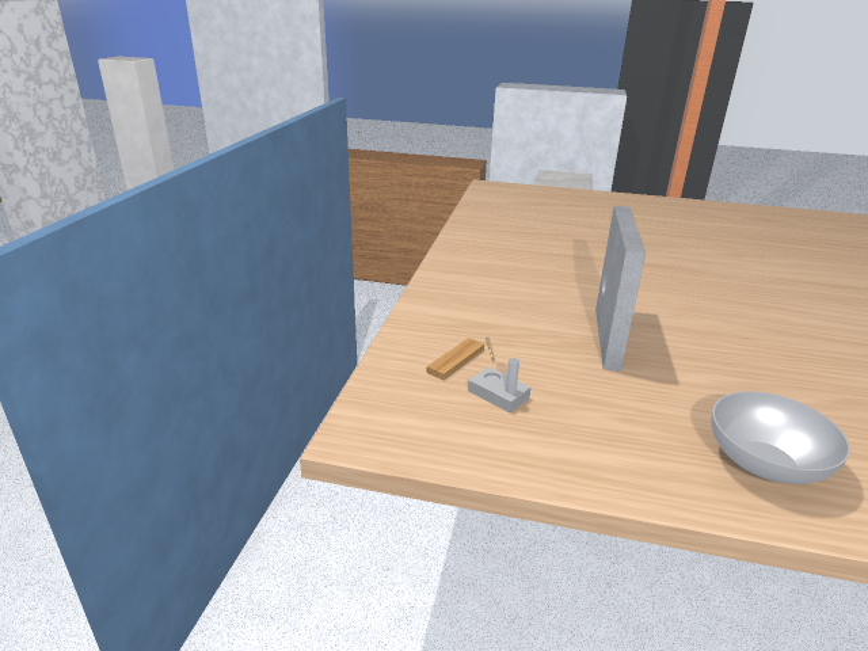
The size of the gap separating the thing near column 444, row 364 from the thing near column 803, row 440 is 11.3 inches.
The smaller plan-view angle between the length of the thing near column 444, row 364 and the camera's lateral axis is 53 deg.
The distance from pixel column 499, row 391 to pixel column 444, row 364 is 3.6 inches.
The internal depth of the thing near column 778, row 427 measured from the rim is 1.6 inches.
